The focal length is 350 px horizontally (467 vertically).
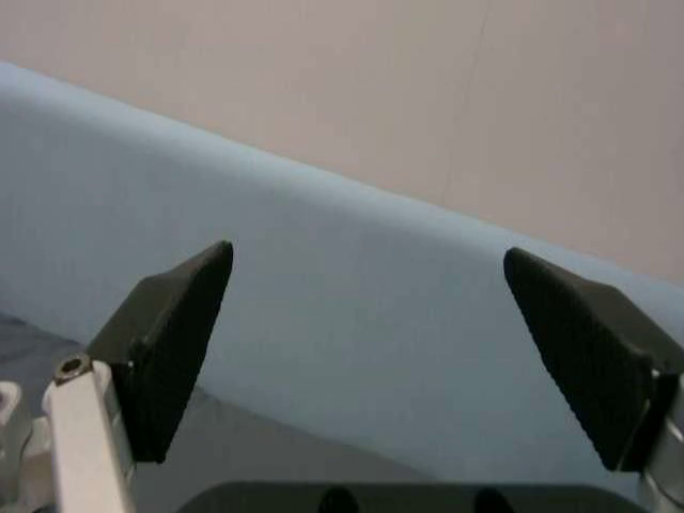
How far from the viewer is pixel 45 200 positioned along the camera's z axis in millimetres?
665

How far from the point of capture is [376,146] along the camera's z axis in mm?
698

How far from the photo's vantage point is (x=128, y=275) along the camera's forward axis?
67.1cm

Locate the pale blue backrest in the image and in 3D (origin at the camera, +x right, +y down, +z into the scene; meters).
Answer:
(354, 310), at (0.028, 0.071, 0.627)

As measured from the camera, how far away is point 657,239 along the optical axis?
0.664 metres

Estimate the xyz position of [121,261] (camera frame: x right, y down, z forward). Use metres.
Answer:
(-0.422, 0.005, 0.668)

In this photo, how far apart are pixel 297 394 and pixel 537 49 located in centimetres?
65.4

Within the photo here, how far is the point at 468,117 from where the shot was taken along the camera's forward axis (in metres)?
0.669

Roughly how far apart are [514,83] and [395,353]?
0.437 metres

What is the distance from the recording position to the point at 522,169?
676mm

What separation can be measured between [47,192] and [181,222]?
275 mm

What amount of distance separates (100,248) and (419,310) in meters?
0.613

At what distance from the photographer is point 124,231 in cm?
65.5

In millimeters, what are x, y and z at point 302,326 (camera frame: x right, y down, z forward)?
(-67, 95, 644)

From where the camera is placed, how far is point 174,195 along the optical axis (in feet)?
2.058
